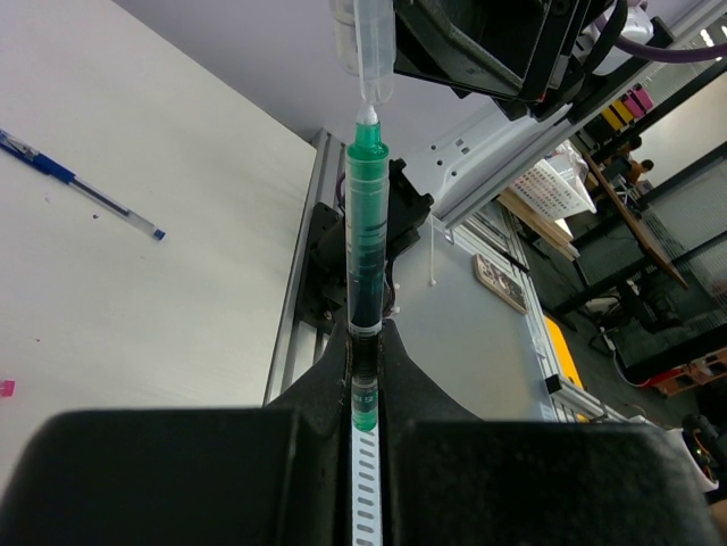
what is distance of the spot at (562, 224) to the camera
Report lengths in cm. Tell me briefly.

Looking through the camera, the spot at (562, 224) is about 119.0 centimetres away.

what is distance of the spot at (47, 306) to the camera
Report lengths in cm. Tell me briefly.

Looking through the camera, the spot at (47, 306) is about 31.0 centimetres away.

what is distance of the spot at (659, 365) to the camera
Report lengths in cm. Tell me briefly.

Looking through the camera, the spot at (659, 365) is about 397.8 centimetres away.

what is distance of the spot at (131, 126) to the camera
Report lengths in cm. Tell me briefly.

Looking through the camera, the spot at (131, 126) is about 46.0 centimetres away.

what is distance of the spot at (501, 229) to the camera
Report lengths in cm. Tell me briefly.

Looking through the camera, the spot at (501, 229) is about 108.1 centimetres away.

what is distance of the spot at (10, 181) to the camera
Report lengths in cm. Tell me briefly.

Looking through the camera, the spot at (10, 181) is about 34.1 centimetres away.

